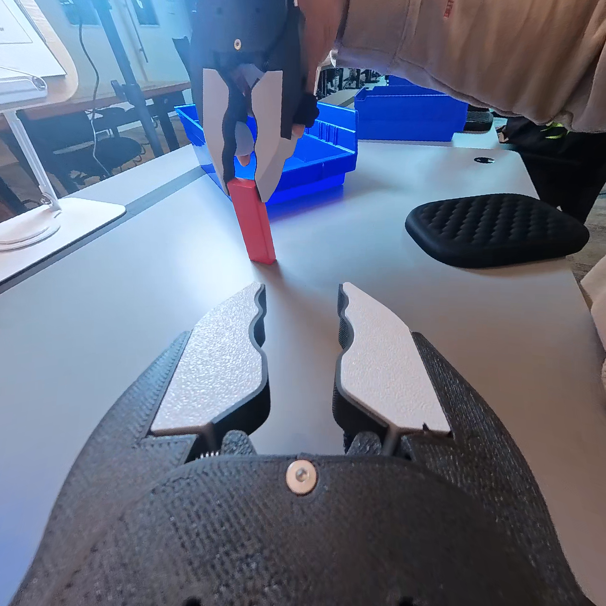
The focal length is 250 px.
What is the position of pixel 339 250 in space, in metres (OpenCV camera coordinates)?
(0.044, -0.063, 0.307)

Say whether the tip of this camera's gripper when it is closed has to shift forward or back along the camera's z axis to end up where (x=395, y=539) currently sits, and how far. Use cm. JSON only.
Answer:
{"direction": "back", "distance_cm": 10.2}

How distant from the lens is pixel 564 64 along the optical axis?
0.213 metres

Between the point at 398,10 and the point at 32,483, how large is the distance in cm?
43.3

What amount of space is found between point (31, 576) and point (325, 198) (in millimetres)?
431

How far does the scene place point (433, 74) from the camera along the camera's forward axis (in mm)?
242

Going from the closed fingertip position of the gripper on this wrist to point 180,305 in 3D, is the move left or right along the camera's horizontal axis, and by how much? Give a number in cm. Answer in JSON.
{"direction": "left", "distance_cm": 12.2}

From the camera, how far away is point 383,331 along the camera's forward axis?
0.307ft

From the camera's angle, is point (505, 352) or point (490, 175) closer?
point (505, 352)

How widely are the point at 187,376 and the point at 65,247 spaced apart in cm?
39.7

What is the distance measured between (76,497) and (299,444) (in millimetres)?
130

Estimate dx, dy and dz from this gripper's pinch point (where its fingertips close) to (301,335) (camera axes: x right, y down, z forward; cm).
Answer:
(-0.1, 3.7, 7.8)

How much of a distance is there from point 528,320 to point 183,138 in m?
4.356

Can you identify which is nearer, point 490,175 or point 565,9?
point 565,9

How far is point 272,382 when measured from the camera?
0.192 m

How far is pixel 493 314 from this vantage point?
226mm

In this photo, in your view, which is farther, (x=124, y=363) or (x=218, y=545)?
(x=124, y=363)

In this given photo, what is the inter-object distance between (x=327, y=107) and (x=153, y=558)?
52.5cm

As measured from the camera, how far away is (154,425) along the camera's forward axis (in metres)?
0.062

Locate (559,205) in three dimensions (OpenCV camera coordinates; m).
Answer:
(0.790, -0.300, 0.785)

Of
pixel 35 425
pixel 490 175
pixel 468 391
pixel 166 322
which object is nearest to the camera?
pixel 468 391

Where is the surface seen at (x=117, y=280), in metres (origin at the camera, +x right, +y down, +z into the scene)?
(-0.209, -0.025, 0.287)

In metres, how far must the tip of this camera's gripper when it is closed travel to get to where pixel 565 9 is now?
0.298

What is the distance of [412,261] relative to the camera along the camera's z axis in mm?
285

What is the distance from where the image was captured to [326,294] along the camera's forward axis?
25.5cm

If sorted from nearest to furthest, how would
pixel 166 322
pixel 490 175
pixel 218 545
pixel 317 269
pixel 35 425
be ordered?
pixel 218 545 < pixel 35 425 < pixel 166 322 < pixel 317 269 < pixel 490 175

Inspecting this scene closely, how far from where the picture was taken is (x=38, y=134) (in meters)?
1.130
